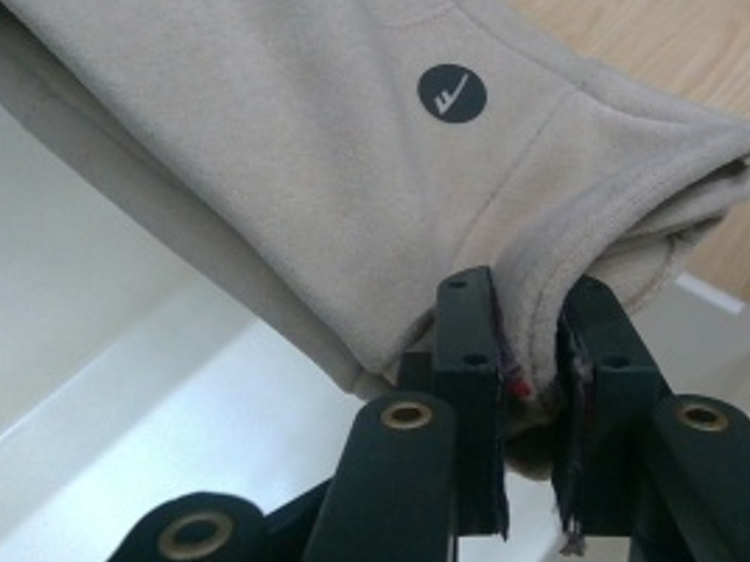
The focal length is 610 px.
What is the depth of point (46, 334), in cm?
29.2
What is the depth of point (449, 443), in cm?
6.8
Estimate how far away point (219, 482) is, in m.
0.282
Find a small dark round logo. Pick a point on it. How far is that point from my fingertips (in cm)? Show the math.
Where the fingertips would meet: at (513, 342), depth ≈ 11.4 cm
Small dark round logo: at (451, 88), depth ≈ 16.8 cm
Forward = object depth - fingertip depth = 16.8 - 11.4 = 5.4 cm
Right of the fingertips ≈ -1.2 cm
Down from the fingertips ≈ -6.7 cm
Total distance = √(forward² + right² + down²) = √(5.4² + (-1.2)² + (-6.7)²) = 8.7 cm
